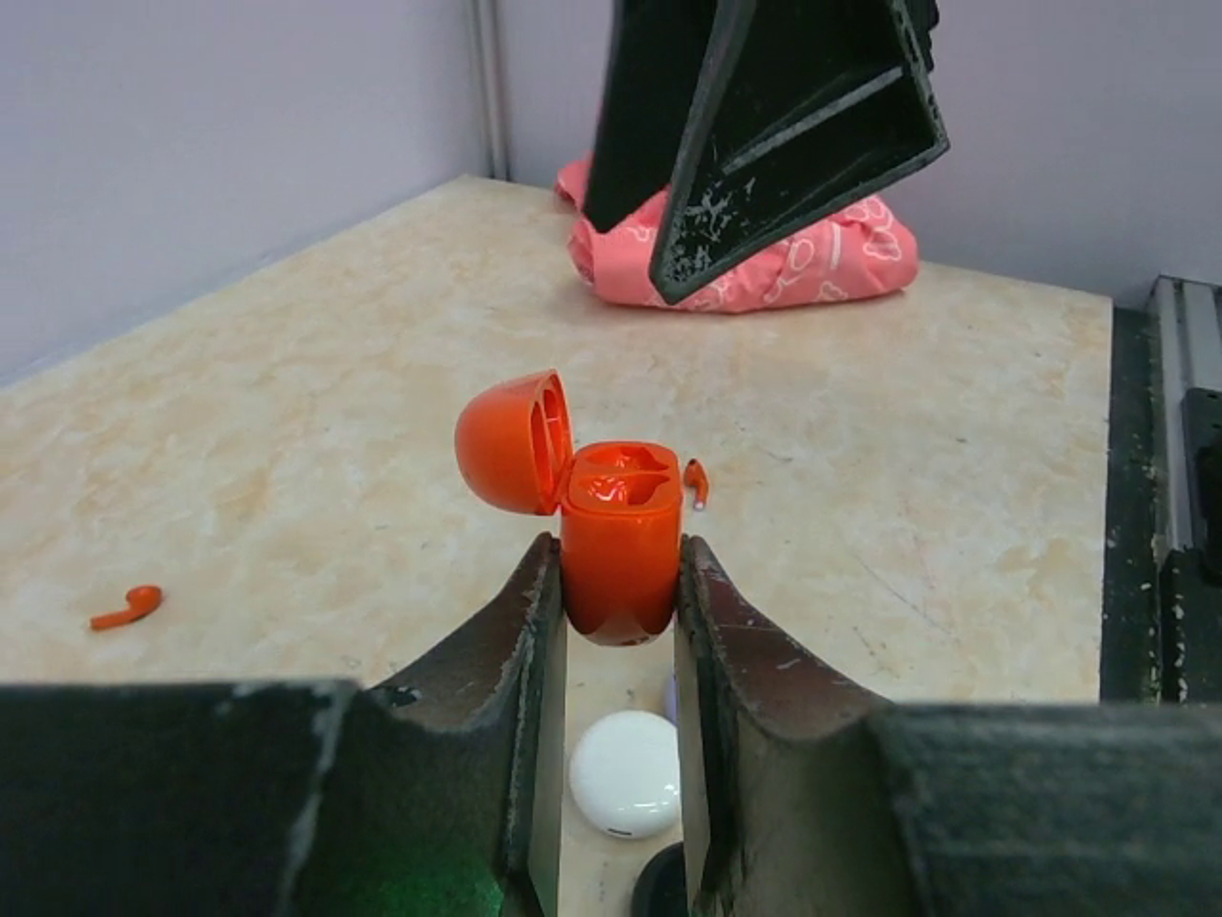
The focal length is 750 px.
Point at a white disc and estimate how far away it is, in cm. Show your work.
Pixel: (625, 759)
Endpoints: (624, 711), (624, 837)
Size in pixels = 837 − 711 = 126 px
Real size ≈ 4.7 cm
Distance = focal length × real size / size in pixels = 750 × 4.7 / 126 = 28.0 cm
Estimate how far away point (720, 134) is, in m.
0.183
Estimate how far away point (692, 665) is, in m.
0.104
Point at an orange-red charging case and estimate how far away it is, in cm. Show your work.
Pixel: (617, 491)
Endpoints: (507, 382), (673, 606)
Size in pixels = √((673 − 507)² + (606 − 382)²) = 279 px
Real size ≈ 4.7 cm
Distance = focal length × real size / size in pixels = 750 × 4.7 / 279 = 12.6 cm
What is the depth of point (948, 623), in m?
0.365
